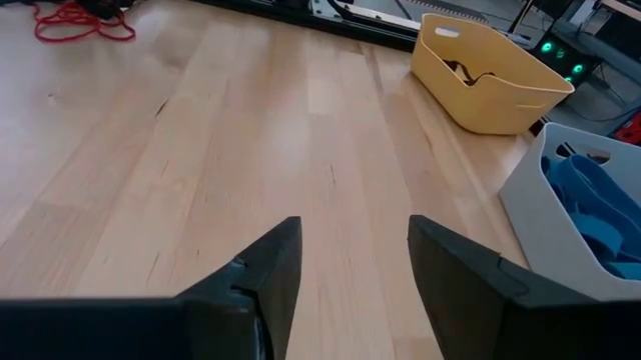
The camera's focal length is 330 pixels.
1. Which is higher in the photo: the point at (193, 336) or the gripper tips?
the gripper tips
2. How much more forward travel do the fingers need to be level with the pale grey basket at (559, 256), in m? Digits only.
0.117
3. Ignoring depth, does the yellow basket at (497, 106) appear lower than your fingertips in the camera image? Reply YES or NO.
NO
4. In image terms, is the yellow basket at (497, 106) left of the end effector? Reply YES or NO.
NO
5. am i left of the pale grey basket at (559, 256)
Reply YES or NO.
YES
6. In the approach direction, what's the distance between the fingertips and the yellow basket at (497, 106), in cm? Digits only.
29.8
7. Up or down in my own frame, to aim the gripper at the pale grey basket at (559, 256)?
down
